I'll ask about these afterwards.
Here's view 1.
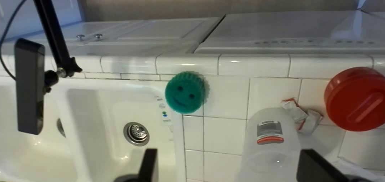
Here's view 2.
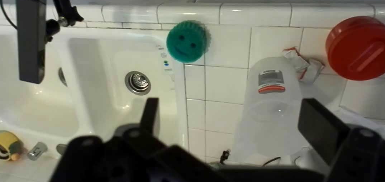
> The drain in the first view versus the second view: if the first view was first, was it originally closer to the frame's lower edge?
yes
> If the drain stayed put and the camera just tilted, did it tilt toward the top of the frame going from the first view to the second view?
no
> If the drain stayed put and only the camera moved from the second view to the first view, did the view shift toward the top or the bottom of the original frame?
the top
